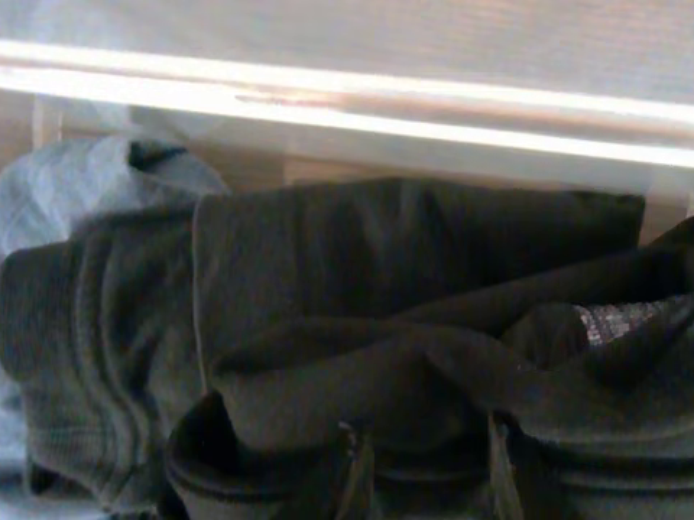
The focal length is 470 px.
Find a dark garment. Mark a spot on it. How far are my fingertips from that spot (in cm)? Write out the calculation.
Where the fingertips would meet: at (415, 430), depth ~ 9.5 cm
Dark garment: at (349, 250), depth ~ 11.9 cm
Ahead = object depth - fingertip depth = 11.9 - 9.5 = 2.4 cm
Right of the fingertips ~ -1.7 cm
Down from the fingertips ~ -3.7 cm
Distance = sqrt(ahead**2 + right**2 + down**2) = sqrt(2.4**2 + (-1.7)**2 + (-3.7)**2) = 4.7 cm
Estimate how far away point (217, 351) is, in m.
0.11
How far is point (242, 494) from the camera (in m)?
0.10
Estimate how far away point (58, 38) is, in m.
0.15
